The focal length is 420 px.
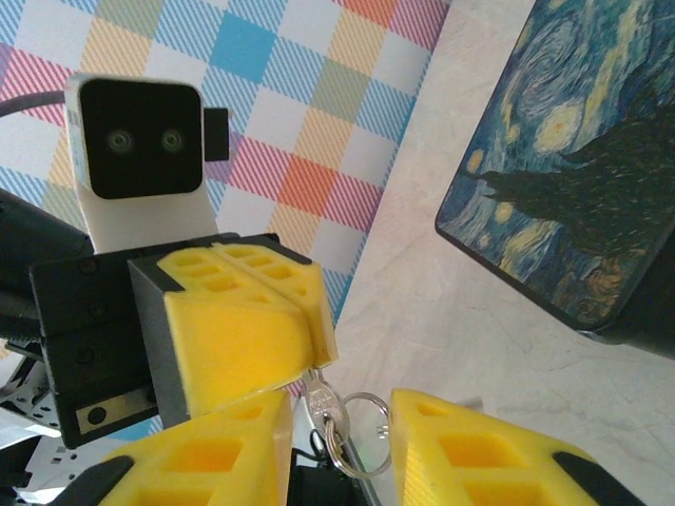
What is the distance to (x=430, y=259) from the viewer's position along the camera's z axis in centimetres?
48.9

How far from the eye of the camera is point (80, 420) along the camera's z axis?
0.14 meters

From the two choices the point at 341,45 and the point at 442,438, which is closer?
the point at 442,438

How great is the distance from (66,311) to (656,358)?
282mm

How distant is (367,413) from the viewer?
52.0cm

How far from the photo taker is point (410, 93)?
74.9 cm

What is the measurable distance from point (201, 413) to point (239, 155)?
646 millimetres

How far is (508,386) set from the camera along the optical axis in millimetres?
318

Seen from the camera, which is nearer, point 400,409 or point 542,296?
point 400,409

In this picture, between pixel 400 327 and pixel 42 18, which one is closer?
pixel 400 327

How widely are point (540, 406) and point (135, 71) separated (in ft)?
2.31

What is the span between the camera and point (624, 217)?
17.2 cm

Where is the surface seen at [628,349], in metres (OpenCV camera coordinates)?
(0.173, 0.056, 0.240)

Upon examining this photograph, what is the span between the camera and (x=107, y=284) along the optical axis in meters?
0.14

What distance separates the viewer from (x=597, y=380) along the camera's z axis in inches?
9.93

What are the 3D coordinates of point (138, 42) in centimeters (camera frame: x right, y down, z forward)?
(-30.3, -33.1, 64.2)

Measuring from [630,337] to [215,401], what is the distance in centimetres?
16.5

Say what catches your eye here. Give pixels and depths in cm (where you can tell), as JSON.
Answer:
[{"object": "wire ring", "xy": [358, 396]}, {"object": "small grey key", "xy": [321, 402], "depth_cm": 10.5}]
